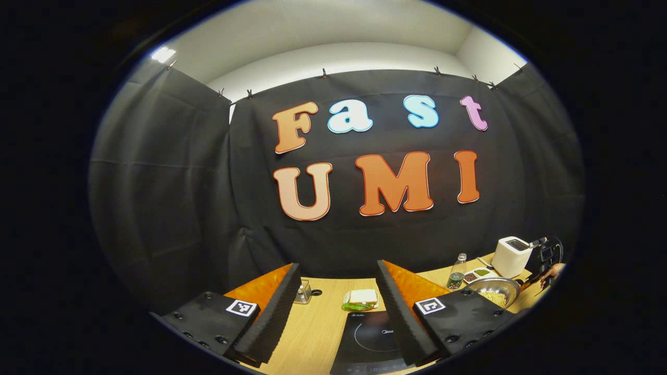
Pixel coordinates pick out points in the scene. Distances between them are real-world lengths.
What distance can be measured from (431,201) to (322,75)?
1069 millimetres

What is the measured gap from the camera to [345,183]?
0.793 metres

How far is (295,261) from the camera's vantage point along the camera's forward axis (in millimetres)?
853

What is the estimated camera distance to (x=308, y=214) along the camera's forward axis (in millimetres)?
834

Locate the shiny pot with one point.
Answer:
(498, 287)

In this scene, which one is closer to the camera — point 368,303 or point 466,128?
point 368,303

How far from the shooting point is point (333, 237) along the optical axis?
803 millimetres

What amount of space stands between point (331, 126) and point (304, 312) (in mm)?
985

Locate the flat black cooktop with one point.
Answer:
(372, 338)

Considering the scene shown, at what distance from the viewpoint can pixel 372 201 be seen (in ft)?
2.495

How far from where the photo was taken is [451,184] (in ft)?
2.214

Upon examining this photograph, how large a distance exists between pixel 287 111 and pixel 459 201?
1.113 metres

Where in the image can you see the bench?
(312, 333)

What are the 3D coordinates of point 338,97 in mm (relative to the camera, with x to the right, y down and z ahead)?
(30, -594, 815)

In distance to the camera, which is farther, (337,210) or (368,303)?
(337,210)

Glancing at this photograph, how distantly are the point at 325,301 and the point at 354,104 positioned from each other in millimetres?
1096

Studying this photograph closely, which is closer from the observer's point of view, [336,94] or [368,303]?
[368,303]

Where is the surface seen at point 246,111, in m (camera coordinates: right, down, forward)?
(-0.610, -0.627, 0.935)

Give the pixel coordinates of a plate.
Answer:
(346,299)

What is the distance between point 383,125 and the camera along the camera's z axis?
756 millimetres

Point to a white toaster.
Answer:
[511, 256]

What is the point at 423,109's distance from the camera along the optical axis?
709mm

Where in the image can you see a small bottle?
(457, 273)
